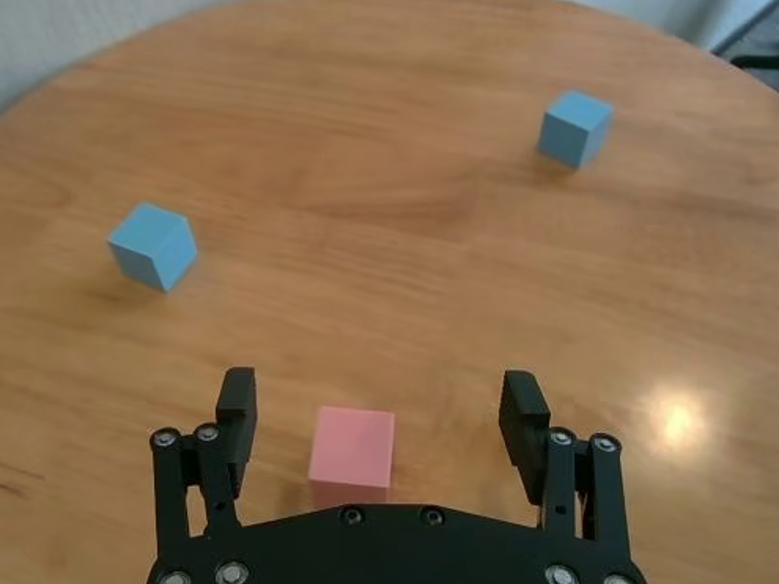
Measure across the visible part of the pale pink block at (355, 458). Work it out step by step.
True span ≈ 3.1 cm
Edges: (310, 455), (391, 462)
Span in the image = √((391 − 310)² + (462 − 455)²) = 81 px
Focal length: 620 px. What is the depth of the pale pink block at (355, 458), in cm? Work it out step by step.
Depth = focal length × true span ÷ span in the image = 620 × 3.1 ÷ 81 = 23.7 cm
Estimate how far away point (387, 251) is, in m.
0.344
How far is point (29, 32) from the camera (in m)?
0.469
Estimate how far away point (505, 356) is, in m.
0.293
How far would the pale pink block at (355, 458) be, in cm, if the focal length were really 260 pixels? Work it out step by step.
Depth = focal length × true span ÷ span in the image = 260 × 3.1 ÷ 81 = 10.0 cm
